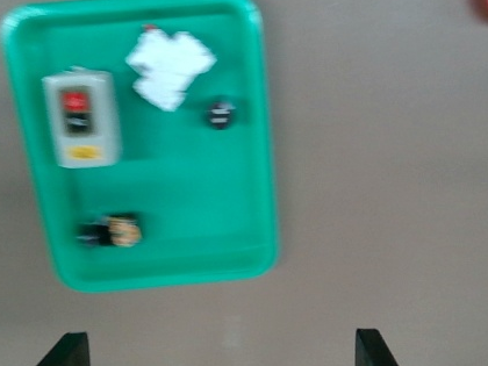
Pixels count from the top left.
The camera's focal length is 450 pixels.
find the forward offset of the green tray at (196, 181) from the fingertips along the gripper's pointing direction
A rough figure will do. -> Around 0.38 m
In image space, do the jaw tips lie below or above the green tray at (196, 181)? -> Below
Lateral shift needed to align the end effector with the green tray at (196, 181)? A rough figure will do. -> Left: 0.06 m
